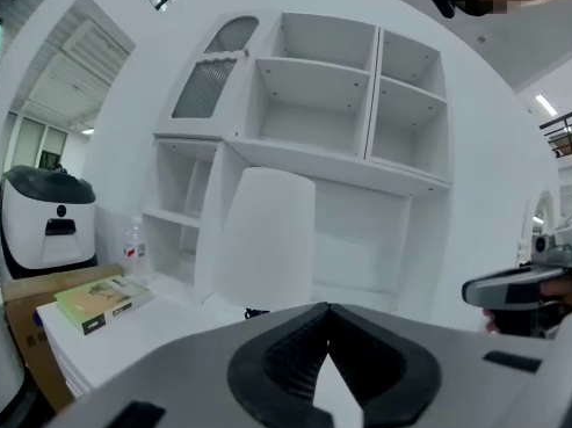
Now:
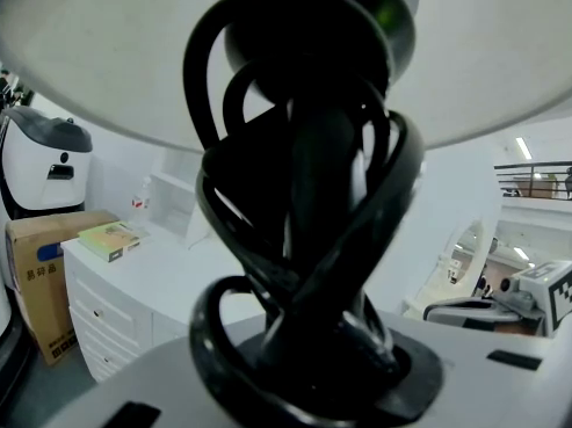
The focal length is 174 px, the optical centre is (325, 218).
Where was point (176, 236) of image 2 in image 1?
[187, 287]
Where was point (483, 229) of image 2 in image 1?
[552, 199]
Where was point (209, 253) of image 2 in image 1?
[230, 305]
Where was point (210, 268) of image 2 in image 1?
hidden
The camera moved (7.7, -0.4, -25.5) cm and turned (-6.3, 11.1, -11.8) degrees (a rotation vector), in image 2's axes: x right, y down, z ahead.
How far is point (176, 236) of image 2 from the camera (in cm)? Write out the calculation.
Same point in image 1: (187, 287)
Lens distortion: too large to triangulate
Depth ≈ 67.2 cm
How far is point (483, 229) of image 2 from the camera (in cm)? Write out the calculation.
Same point in image 1: (552, 199)
Lens distortion: too large to triangulate
Depth ≈ 135.1 cm
